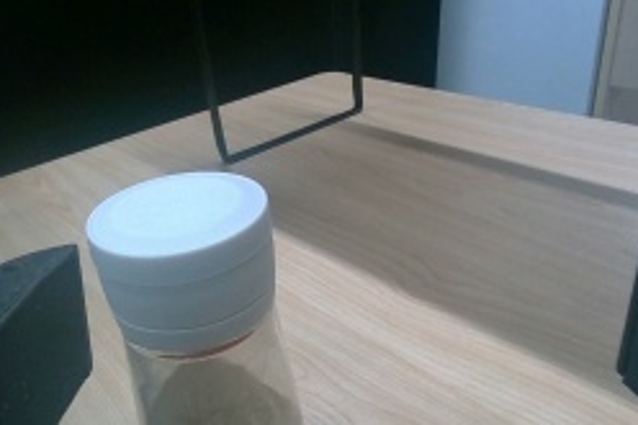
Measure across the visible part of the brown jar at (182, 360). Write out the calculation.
Physical span ~ 6.0 cm
Opposite edges: (130, 369), (277, 344)
Span in the image = sqrt((277 - 130)**2 + (369 - 344)**2) = 149 px
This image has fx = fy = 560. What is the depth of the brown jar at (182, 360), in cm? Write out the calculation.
Distance = focal length * physical span / span in the image = 560 * 6.0 / 149 = 22.6 cm
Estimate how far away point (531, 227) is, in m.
0.484
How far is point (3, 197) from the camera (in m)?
0.656
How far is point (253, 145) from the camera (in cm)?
73.1
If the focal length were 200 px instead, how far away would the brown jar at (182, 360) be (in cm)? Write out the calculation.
Distance = focal length * physical span / span in the image = 200 * 6.0 / 149 = 8.1 cm
